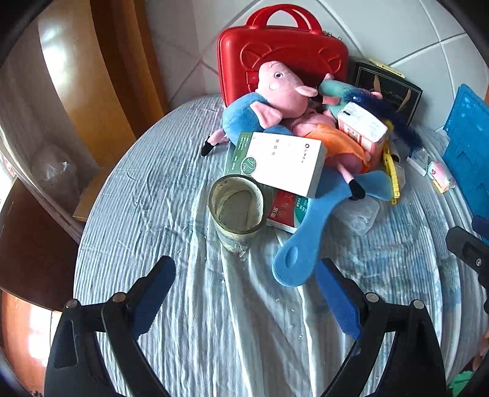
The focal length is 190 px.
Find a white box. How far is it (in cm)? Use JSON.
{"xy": [284, 162], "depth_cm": 23.7}
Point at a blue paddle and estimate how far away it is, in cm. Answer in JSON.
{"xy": [305, 238], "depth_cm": 22.8}
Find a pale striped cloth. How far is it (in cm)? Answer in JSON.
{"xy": [214, 320], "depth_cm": 19.9}
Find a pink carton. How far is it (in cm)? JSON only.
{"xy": [362, 128], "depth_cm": 23.9}
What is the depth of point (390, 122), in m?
0.27
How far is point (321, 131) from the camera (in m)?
0.27
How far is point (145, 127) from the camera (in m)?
0.56
